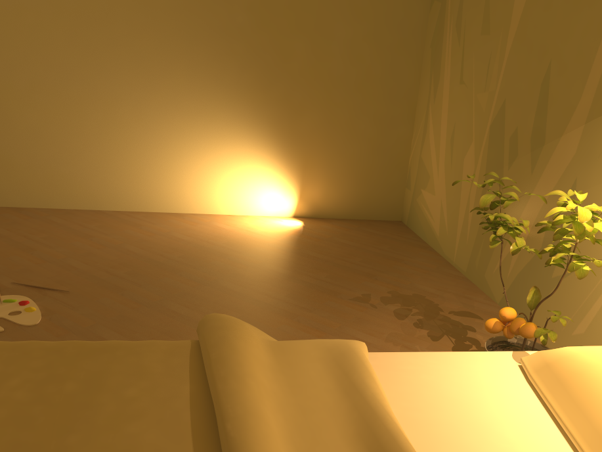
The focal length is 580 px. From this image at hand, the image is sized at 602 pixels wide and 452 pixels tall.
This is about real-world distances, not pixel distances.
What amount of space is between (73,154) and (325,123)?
1.83 m

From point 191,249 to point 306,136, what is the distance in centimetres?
132

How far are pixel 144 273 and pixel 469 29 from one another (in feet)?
8.04

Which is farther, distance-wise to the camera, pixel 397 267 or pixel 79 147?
pixel 79 147

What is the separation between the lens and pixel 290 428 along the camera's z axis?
128 centimetres

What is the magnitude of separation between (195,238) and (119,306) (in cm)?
113

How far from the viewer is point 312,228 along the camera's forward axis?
4269 mm

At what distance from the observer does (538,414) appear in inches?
58.6

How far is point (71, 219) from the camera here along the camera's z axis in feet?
13.1

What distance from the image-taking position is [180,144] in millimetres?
4229

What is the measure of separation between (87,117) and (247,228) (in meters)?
1.36

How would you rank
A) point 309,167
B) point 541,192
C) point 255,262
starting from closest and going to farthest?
point 541,192
point 255,262
point 309,167

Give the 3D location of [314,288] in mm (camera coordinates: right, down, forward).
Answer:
(72, 339, 3182)

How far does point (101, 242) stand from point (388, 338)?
193 cm

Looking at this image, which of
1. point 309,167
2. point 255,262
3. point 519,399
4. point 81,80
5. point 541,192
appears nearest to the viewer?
point 519,399

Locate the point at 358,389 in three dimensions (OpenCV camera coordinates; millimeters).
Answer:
(137, 393, 1400)

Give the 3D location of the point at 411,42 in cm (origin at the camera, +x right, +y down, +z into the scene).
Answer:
(81, -136, 429)

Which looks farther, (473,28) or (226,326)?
(473,28)

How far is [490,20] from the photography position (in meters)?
3.36

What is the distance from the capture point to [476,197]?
345 centimetres

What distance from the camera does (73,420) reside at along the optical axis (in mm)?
1243

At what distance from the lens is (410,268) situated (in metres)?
3.62

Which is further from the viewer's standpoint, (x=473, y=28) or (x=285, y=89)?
(x=285, y=89)
